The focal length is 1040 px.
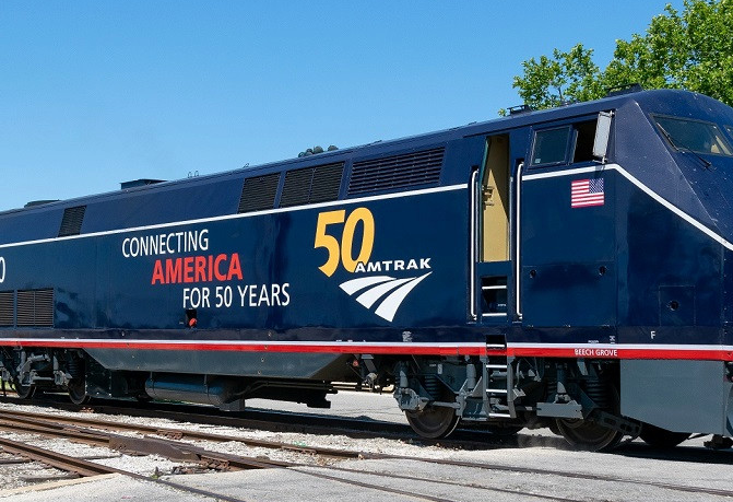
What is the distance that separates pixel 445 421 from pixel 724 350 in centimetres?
416

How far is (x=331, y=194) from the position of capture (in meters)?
14.4

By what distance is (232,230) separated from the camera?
632 inches

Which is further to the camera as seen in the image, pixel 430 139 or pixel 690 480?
pixel 430 139

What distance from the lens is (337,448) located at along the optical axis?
40.9ft

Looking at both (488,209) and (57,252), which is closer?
(488,209)

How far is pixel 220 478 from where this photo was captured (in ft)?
33.5

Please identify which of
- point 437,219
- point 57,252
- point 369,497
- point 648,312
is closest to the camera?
point 369,497

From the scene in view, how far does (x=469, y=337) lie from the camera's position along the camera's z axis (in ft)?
40.7

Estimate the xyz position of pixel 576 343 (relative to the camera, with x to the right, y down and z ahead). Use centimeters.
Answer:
(231, 102, 1136)

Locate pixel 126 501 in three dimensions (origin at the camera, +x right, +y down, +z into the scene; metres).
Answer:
(-2.10, 2.19, 9.07)

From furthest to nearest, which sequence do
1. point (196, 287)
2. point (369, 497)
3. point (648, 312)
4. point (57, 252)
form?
point (57, 252), point (196, 287), point (648, 312), point (369, 497)

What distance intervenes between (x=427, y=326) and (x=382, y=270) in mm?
1104

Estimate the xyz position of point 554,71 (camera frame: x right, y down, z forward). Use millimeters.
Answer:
(5618, -5352, 31119)

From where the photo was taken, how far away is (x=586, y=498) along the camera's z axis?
340 inches

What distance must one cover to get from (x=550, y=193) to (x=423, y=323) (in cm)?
238

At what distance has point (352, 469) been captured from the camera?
1069 centimetres

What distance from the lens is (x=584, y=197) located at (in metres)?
11.4

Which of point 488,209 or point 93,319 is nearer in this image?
point 488,209

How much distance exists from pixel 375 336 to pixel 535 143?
132 inches

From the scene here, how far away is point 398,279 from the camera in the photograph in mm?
13341

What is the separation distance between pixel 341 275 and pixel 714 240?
540 centimetres

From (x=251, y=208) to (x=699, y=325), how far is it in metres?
7.49
